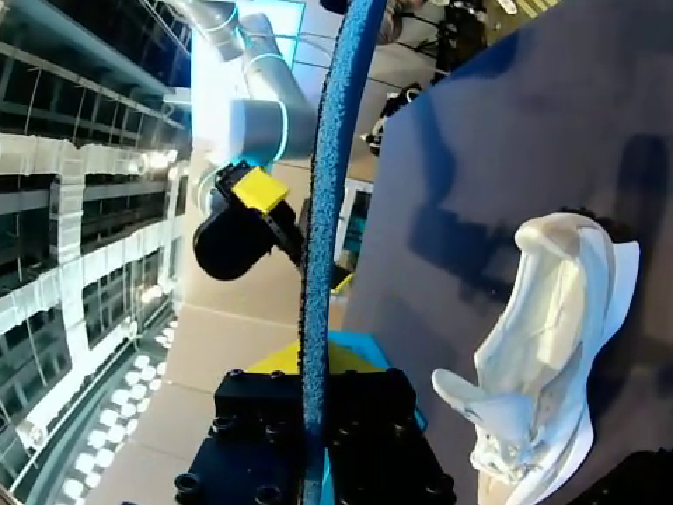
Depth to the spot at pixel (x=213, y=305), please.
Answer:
2.616 m
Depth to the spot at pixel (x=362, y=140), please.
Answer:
2.047 m
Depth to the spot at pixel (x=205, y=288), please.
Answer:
2.546 m
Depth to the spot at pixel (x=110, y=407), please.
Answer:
4.270 m
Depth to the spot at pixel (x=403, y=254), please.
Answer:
0.670 m
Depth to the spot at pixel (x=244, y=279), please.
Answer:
2.550 m
